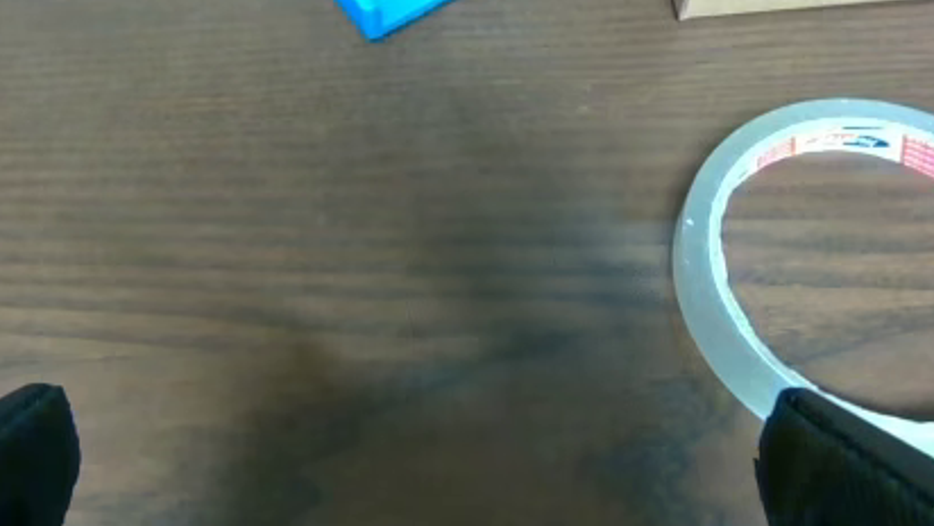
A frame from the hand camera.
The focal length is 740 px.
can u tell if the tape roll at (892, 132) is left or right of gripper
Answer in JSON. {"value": "right"}
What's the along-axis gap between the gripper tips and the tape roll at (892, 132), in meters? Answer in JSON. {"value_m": 0.106}
